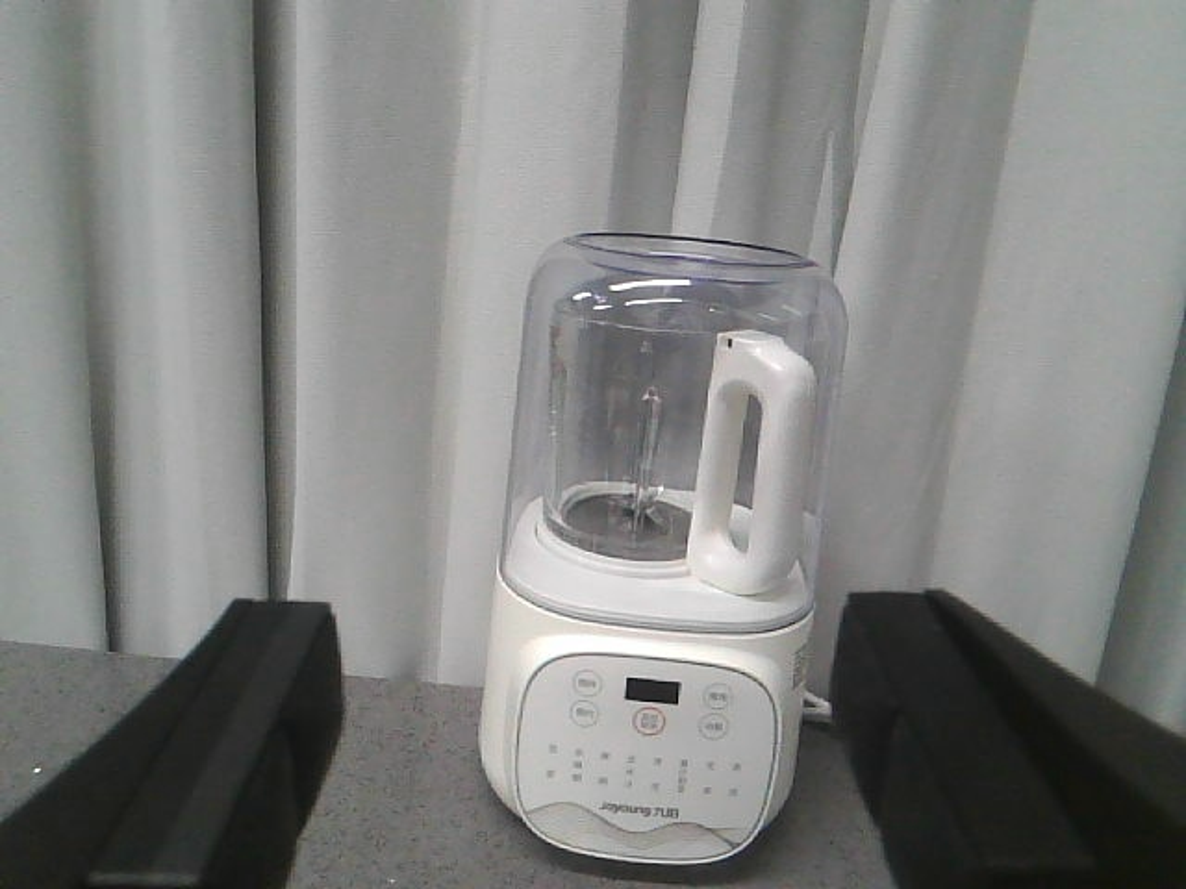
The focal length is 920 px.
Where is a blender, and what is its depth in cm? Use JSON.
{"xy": [651, 651], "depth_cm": 50.4}
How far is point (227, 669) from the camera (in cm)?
9.4
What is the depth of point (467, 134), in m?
0.654
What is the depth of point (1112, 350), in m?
0.640
